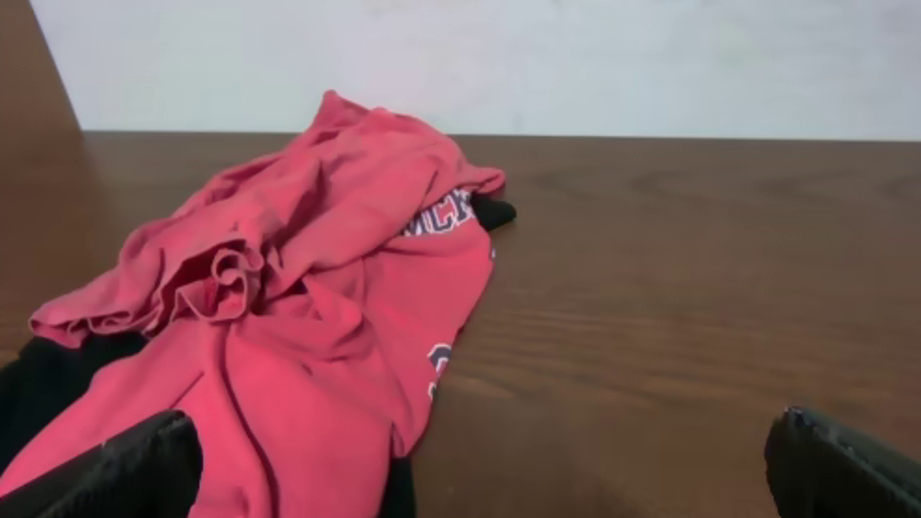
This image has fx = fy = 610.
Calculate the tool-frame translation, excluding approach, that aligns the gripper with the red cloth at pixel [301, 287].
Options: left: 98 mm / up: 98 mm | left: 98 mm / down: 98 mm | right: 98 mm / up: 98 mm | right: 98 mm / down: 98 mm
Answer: left: 98 mm / down: 98 mm
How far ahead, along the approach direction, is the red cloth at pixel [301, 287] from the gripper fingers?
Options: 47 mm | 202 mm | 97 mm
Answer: 202 mm
